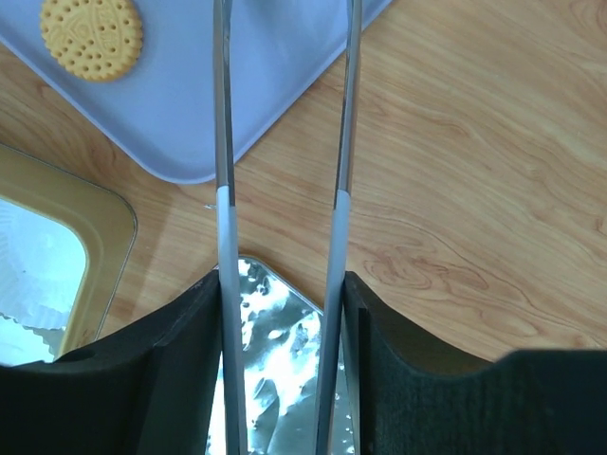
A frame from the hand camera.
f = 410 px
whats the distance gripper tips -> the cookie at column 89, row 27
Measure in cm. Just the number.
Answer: 16.1
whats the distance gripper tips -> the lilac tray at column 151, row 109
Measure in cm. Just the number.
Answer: 13.2
